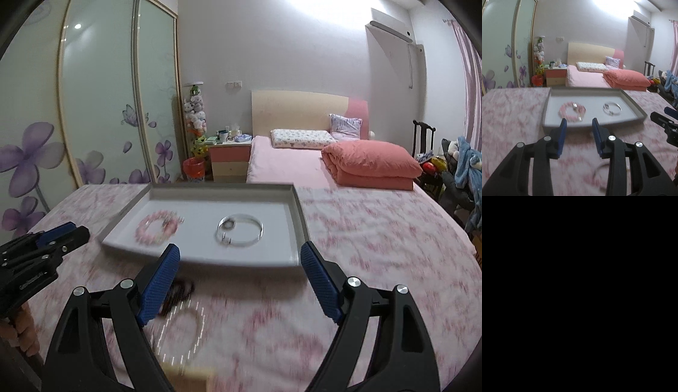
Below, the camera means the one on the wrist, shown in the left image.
- the point at 239,43 camera distance: 162 cm
- the point at 323,138 depth (from camera): 167 cm
- the point at 164,342 depth estimate: 14 cm
- camera depth of the point at 207,180: 220 cm
- the point at 311,52 distance from lens: 157 cm
- the point at 181,96 camera depth: 195 cm
